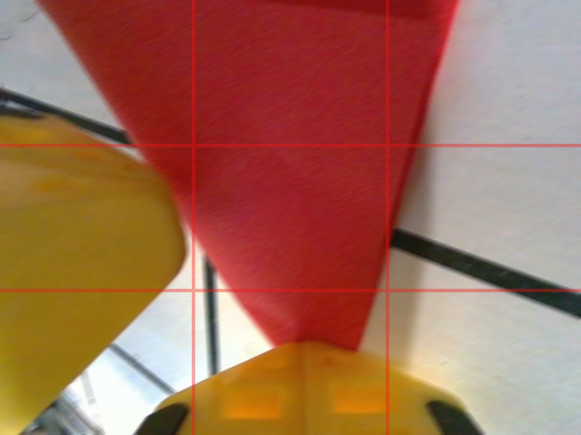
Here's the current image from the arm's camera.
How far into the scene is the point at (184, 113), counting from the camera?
7.7 centimeters.
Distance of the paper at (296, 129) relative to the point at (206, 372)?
9.4 centimeters.
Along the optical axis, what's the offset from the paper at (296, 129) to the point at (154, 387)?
9.2 centimeters.
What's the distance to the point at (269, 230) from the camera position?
7.9 centimeters.
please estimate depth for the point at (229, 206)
8.2 centimeters.
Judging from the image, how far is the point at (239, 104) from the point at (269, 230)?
2.6 centimeters.
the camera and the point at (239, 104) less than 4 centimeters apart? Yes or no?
No.
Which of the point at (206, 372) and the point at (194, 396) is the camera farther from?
The point at (206, 372).
